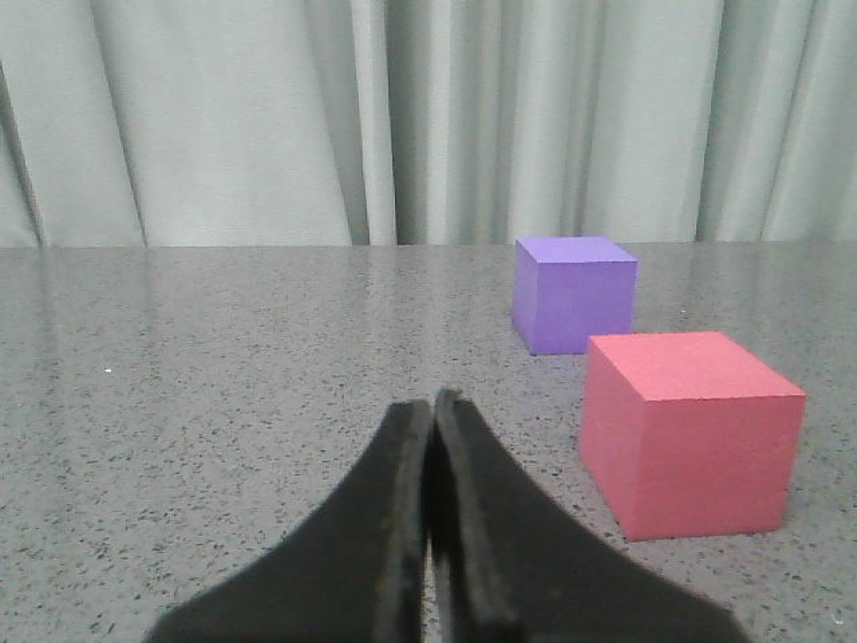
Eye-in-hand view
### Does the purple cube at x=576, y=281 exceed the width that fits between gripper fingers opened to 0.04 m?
yes

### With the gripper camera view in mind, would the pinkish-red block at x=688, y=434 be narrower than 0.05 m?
no

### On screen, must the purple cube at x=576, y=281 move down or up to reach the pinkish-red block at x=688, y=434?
down

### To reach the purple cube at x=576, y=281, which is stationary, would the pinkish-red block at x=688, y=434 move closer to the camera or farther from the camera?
farther

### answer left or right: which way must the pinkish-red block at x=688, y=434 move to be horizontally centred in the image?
left

